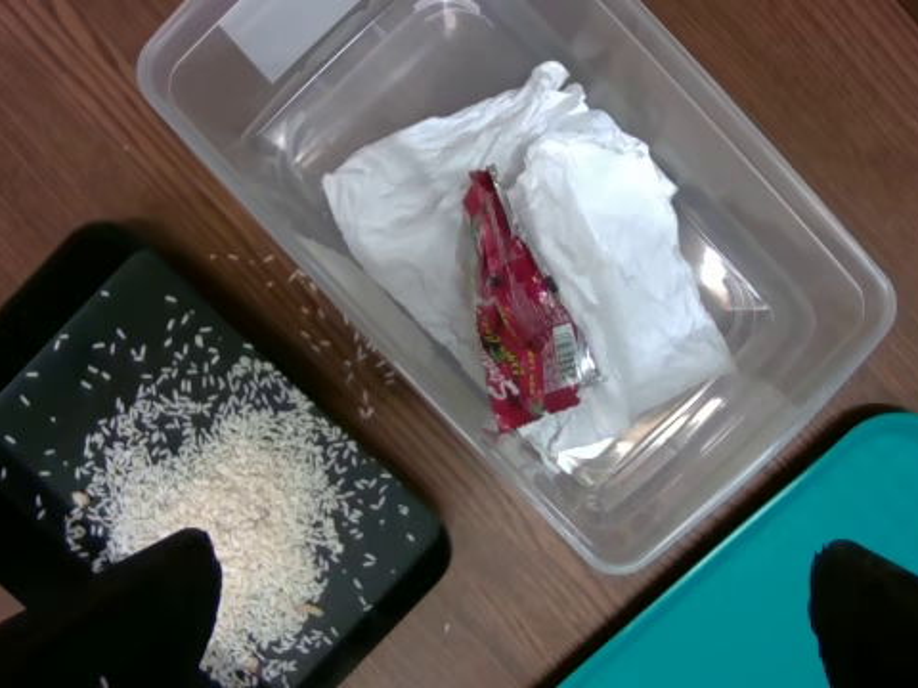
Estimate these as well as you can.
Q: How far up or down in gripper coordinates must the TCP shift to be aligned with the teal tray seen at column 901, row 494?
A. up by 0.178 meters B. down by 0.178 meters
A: B.
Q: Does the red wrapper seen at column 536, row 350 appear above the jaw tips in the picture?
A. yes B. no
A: A.
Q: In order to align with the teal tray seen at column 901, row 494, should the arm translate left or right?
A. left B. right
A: B.
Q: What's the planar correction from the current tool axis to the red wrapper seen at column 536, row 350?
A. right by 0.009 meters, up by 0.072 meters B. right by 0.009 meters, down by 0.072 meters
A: B.
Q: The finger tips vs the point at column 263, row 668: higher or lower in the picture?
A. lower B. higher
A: B.
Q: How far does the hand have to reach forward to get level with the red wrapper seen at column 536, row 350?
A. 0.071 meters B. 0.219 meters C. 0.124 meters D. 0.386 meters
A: B.
